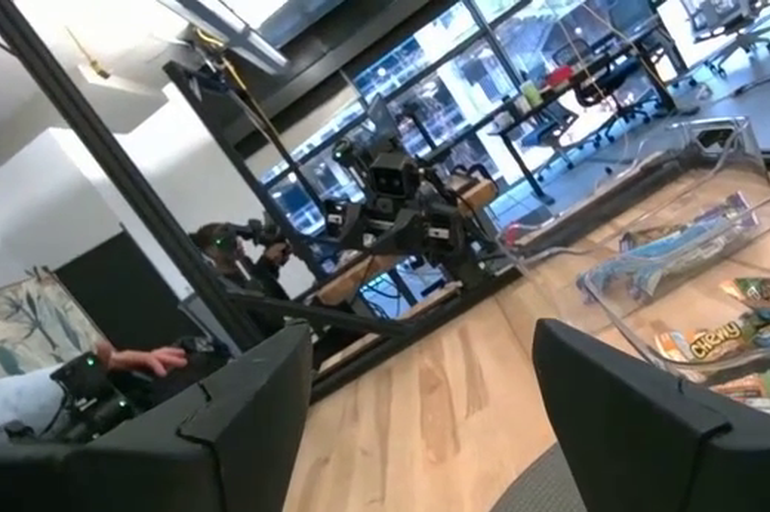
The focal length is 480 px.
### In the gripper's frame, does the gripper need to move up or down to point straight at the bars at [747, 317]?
down

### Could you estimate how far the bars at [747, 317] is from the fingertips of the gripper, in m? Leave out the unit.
0.325

